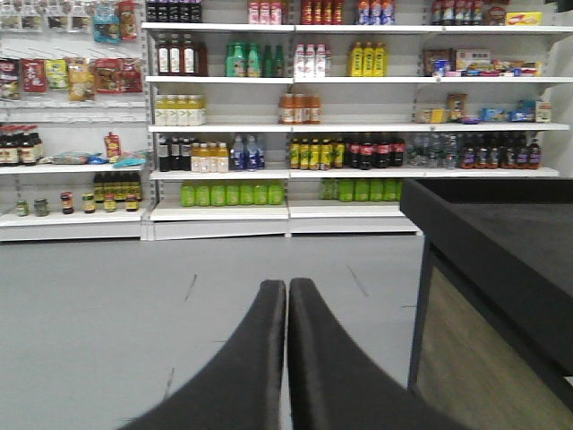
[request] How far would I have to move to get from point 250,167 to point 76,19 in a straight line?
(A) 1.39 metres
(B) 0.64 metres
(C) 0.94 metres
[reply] A
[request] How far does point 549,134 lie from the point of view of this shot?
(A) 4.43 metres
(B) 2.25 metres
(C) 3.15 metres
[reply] C
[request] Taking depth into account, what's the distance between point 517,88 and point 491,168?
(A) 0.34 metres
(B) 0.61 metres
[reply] B
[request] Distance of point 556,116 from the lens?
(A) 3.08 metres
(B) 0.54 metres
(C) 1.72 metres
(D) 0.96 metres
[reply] A
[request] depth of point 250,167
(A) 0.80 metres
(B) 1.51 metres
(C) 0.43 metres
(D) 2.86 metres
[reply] D
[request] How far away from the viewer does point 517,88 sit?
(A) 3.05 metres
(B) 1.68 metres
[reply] A
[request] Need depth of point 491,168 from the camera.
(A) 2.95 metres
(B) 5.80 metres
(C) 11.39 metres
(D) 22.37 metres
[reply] A
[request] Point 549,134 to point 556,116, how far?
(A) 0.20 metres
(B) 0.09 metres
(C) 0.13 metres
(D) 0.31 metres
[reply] C
